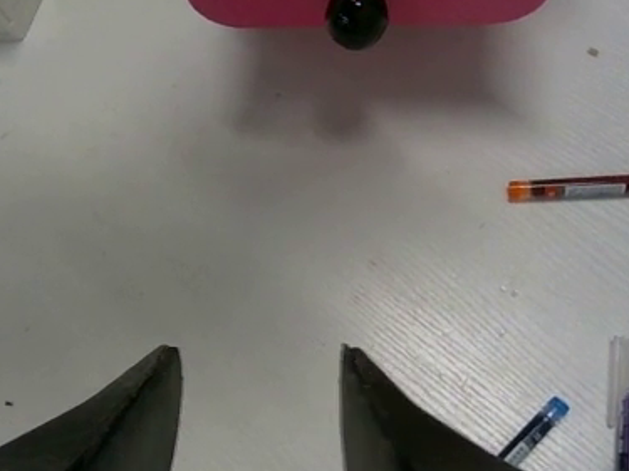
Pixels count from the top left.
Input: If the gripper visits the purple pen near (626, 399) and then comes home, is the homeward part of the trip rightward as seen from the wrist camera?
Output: No
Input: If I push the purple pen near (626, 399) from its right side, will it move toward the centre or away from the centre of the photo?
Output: Toward the centre
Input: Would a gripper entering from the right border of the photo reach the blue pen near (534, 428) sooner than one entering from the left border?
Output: Yes
